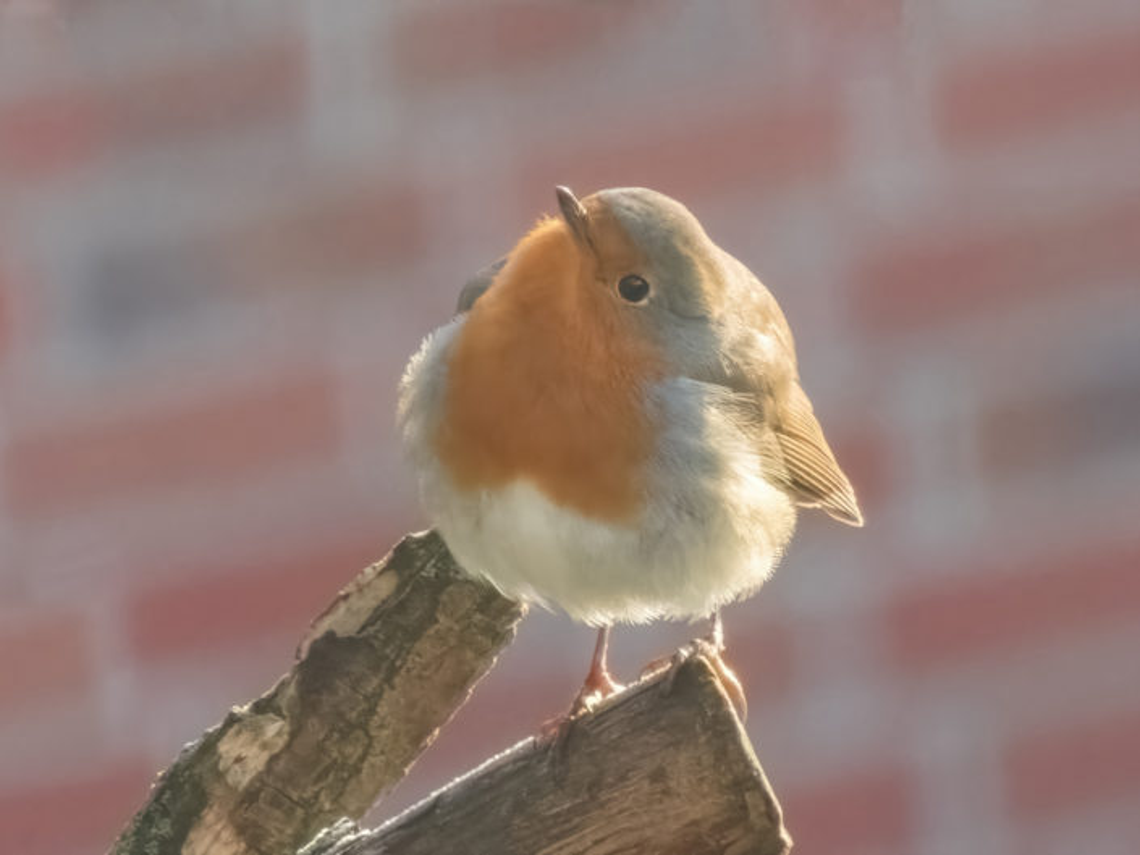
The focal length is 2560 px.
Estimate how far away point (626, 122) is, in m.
0.678
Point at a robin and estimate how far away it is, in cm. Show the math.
Location: (616, 421)
Endpoints: (558, 188), (738, 692)
Span in pixels = √((738 - 558)² + (692 - 188)²) = 535 px
Actual span ≈ 11.5 cm
Distance from the camera = focal length × actual span / span in pixels = 2560 × 11.5 / 535 = 55.0 cm
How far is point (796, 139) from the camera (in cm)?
66.3
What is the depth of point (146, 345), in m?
0.683
